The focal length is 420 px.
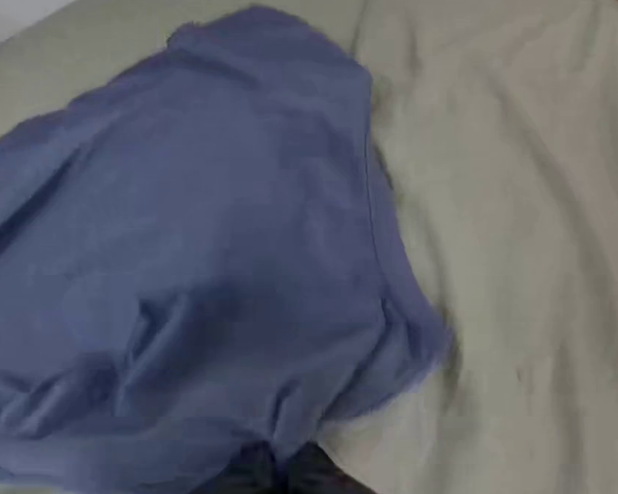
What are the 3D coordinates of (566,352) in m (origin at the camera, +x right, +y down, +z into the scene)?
(0.143, 0.055, 0.200)

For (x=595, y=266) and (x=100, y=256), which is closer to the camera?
(x=595, y=266)

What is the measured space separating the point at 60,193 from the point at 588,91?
1.676ft

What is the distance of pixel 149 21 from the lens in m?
0.586

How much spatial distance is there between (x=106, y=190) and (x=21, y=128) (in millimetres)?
278

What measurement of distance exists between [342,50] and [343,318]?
0.855 ft

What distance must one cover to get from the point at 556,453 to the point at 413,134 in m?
0.235

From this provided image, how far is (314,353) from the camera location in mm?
219

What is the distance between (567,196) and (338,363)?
0.194m

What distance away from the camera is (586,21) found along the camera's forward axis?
38.4cm

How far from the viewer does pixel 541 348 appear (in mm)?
204

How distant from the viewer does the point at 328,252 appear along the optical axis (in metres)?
0.260

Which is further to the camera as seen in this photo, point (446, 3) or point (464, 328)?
point (446, 3)

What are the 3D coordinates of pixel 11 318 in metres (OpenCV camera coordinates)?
(-0.245, 0.056, 0.285)

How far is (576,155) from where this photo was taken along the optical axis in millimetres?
275

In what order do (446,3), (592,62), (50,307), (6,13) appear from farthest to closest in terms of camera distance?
(6,13), (446,3), (592,62), (50,307)

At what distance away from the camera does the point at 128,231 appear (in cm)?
31.0

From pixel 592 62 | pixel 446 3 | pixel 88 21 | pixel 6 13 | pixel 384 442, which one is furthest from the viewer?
pixel 6 13

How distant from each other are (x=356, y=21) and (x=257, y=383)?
40.5cm

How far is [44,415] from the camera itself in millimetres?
213

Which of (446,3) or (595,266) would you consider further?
(446,3)

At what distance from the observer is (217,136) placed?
0.356m

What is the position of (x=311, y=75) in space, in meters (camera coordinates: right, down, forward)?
(0.004, -0.153, 0.355)
